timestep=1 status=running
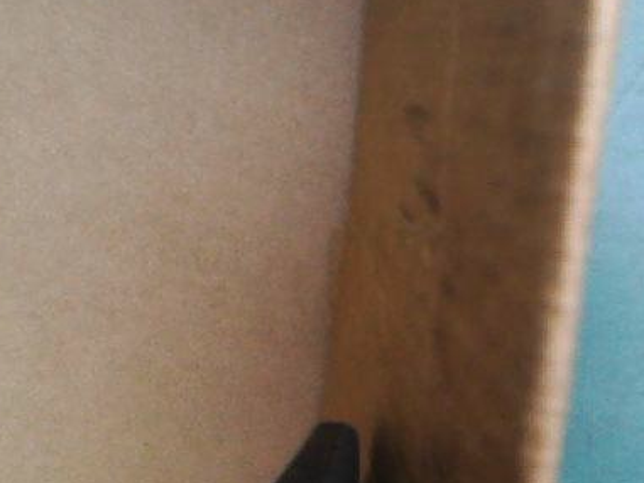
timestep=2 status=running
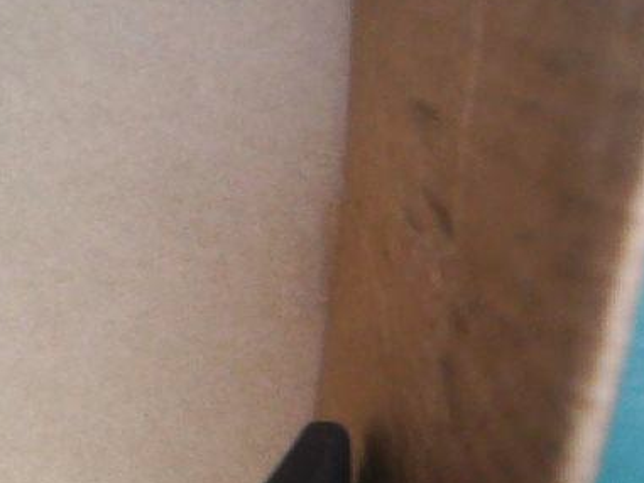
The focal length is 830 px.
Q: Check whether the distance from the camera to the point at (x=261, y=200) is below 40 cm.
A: yes
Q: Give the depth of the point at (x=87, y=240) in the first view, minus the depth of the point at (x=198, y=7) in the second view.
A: 2.5 cm
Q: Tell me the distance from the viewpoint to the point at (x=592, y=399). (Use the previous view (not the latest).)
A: about 18.1 cm
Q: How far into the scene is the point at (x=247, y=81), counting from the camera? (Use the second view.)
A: about 16.2 cm
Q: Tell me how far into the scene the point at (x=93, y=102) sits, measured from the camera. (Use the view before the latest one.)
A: about 18.1 cm
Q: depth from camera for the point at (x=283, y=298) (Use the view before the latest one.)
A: about 18.1 cm
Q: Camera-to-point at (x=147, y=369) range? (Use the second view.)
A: about 18.0 cm
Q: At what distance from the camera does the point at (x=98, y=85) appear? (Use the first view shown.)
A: about 18.1 cm
